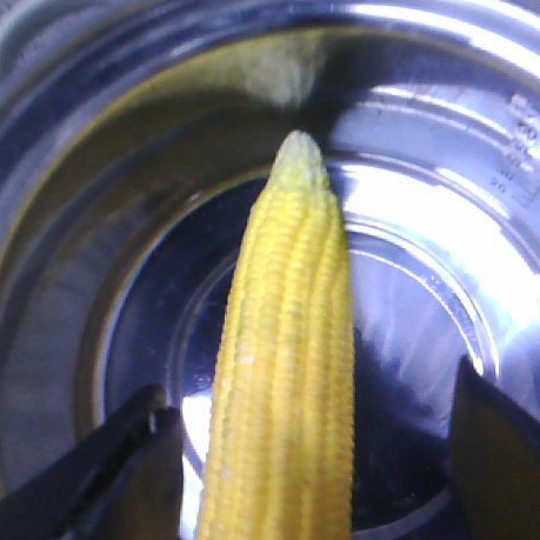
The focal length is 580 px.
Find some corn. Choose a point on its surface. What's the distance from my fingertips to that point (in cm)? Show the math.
Where the fingertips would meet: at (315, 424), depth ~ 11.7 cm
Corn: at (280, 397), depth ~ 15.7 cm
Ahead = object depth - fingertip depth = 15.7 - 11.7 = 4.0 cm
Right of the fingertips ~ -0.8 cm
Down from the fingertips ~ 0.4 cm
Distance = sqrt(ahead**2 + right**2 + down**2) = sqrt(4.0**2 + (-0.8)**2 + 0.4**2) = 4.1 cm
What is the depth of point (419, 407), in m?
0.23
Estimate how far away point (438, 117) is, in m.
0.22
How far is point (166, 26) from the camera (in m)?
0.18
